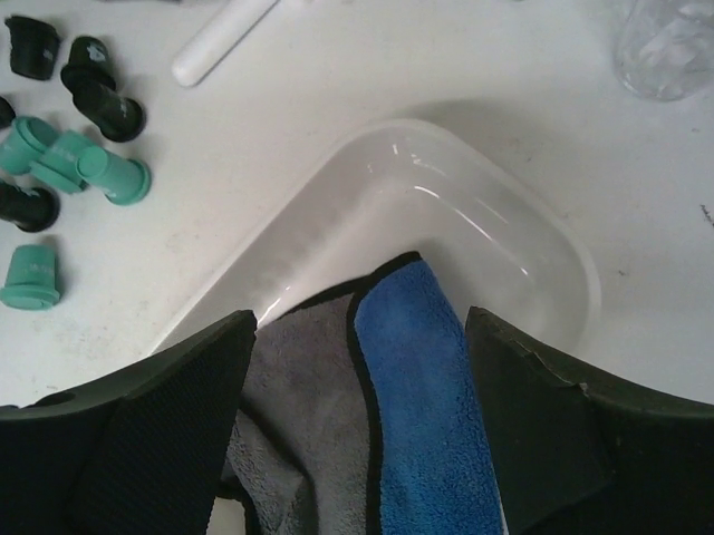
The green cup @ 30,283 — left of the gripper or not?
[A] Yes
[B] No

[A] Yes

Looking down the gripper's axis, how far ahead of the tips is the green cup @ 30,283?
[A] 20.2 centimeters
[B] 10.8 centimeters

[B] 10.8 centimeters

